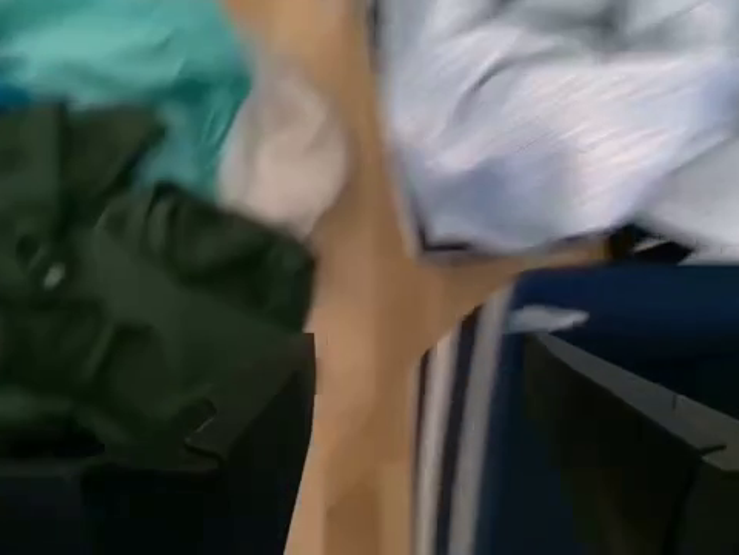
**Question:** If someone accidentally deleted half the image and the cloth near (90, 298) vanished, which half went, left or right?
**Answer:** Left.

**Question:** If you swept your gaze across the photo from one side edge to the other, which edge, right or left, should you start from to reach the cloth near (90, 298) as late as possible?
**Answer:** Right.

